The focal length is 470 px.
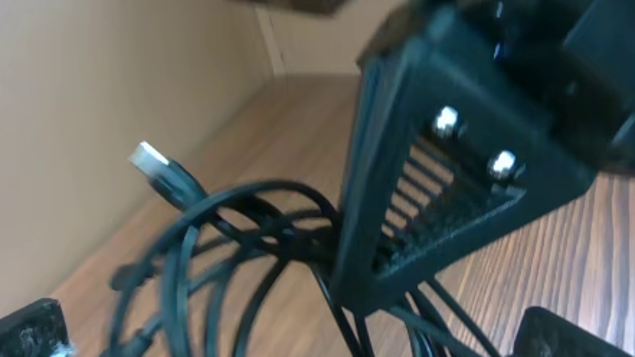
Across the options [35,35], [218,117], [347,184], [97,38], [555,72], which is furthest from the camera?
[218,117]

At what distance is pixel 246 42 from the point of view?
942mm

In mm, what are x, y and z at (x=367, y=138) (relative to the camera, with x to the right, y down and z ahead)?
(14, -12, 136)

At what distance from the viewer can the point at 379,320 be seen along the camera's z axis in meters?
0.488

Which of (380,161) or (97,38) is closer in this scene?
(380,161)

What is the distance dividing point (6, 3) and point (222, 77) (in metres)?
0.400

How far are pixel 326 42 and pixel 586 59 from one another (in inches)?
33.99

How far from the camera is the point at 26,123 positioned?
59.1 centimetres

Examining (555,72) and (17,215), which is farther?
(17,215)

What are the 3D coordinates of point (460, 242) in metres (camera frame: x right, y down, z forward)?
(0.042, 0.019, 0.141)

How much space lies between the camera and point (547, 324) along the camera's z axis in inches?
3.47

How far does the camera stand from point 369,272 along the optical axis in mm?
144

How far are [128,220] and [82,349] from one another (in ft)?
0.745

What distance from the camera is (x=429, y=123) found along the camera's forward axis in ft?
0.427

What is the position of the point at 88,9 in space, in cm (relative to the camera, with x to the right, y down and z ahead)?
(-32.7, -24.1, 64.0)

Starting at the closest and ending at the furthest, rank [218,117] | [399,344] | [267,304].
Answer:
1. [399,344]
2. [267,304]
3. [218,117]

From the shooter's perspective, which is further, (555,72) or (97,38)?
(97,38)

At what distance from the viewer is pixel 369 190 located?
134 millimetres

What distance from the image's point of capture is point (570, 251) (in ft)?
1.645

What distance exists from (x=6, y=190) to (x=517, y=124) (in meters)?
0.642

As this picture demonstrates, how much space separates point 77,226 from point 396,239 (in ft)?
2.127

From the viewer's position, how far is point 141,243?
676mm

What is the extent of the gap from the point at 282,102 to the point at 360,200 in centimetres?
80.7
